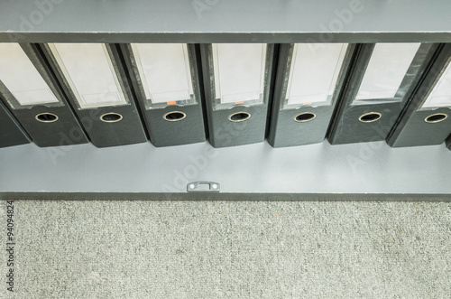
The file binder located at column 378, row 90 and the binder spine located at column 105, row 116 are 38 cm apart.
The range from the camera to the file binder located at column 378, row 90 is 84 cm.
The binder spine located at column 105, row 116 sits 89 cm from the camera.
The white label on binder spine located at column 89, row 73 sits 79 cm from the camera.
From the camera's viewpoint, the closer of the point at column 410, row 229 and the point at column 191, row 5 is the point at column 191, row 5.
The z-distance from the camera to the point at column 401, row 136 is 93 cm.
Looking through the camera, the point at column 83, row 107 is about 85 cm away.
As the crow flies, the white label on binder spine located at column 89, row 73 to the point at column 191, row 5 is 16 cm.
